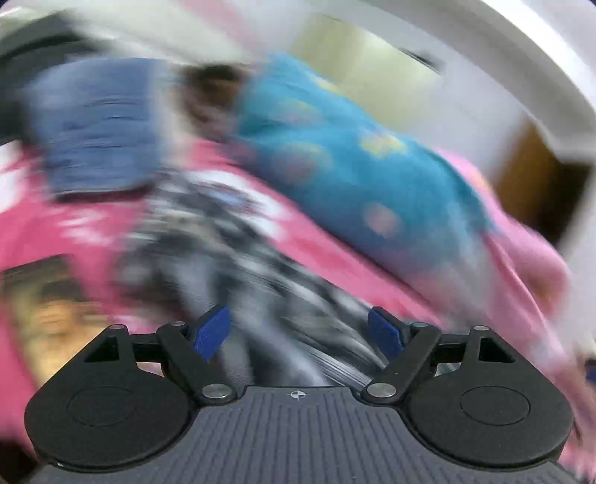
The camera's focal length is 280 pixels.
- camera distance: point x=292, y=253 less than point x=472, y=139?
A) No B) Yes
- B
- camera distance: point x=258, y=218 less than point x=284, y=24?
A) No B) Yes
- B
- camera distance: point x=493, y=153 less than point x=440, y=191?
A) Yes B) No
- B
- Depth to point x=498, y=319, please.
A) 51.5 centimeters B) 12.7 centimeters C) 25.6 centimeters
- A
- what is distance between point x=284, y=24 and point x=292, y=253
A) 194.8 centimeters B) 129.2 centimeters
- A
